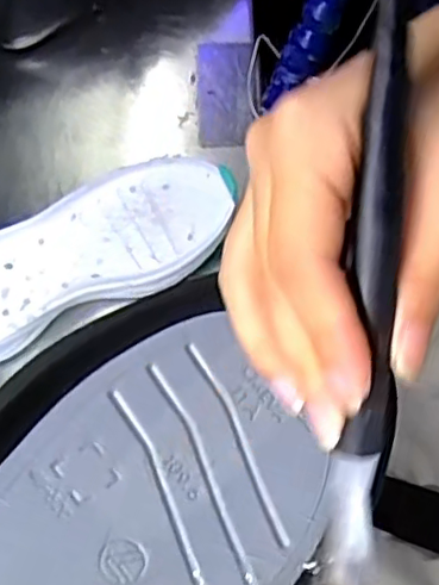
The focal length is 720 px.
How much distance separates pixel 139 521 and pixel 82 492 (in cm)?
1.9

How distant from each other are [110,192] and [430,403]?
270 millimetres

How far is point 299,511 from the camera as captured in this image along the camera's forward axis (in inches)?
9.25

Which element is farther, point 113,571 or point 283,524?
point 283,524

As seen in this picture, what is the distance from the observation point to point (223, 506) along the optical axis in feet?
0.759

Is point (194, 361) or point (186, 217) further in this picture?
point (186, 217)

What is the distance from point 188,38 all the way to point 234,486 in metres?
0.440

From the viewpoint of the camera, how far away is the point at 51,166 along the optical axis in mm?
558

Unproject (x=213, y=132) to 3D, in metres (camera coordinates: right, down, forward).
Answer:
(-0.003, -0.118, 0.556)

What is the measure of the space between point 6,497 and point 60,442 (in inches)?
0.90

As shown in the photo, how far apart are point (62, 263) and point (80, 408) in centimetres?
30.3

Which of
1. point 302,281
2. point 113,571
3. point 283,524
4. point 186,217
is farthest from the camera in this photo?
point 186,217

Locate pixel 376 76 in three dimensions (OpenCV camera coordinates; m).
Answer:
(0.038, -0.052, 0.178)

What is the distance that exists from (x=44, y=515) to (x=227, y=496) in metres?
0.058

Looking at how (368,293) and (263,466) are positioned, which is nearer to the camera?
(368,293)

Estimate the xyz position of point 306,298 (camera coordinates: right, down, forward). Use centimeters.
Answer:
(2.2, 0.2, 18.1)

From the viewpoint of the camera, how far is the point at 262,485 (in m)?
0.239

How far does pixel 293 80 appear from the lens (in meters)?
0.486

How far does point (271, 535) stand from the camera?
0.752ft

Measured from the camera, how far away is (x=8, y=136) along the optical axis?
1.893ft

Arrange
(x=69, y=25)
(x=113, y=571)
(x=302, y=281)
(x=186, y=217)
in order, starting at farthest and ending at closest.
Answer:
(x=69, y=25) → (x=186, y=217) → (x=113, y=571) → (x=302, y=281)

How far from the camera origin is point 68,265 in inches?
20.58

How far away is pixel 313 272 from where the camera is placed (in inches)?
7.02
